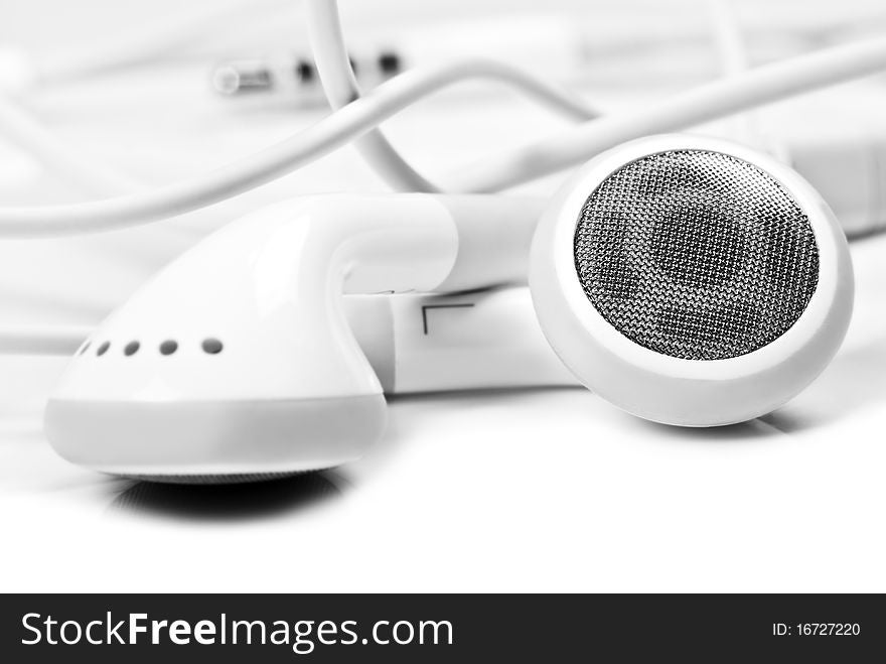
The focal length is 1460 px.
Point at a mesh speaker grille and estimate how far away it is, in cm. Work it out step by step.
Position in the image: (697, 255)
Endpoints: (576, 229), (818, 281)
Size in the image = √((818 − 576)² + (281 − 229)²) = 248 px
Physical size ≈ 1.3 cm
Depth = focal length × physical size / size in the image = 1460 × 1.3 / 248 = 7.7 cm
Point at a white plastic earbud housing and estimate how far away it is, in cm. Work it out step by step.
Position in the image: (270, 336)
Endpoints: (60, 452), (524, 203)
Size in the image = √((524 − 60)² + (452 − 203)²) = 527 px
Physical size ≈ 2.5 cm
Depth = focal length × physical size / size in the image = 1460 × 2.5 / 527 = 6.9 cm
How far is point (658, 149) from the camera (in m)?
0.081
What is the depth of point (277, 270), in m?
0.072
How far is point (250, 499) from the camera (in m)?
0.069
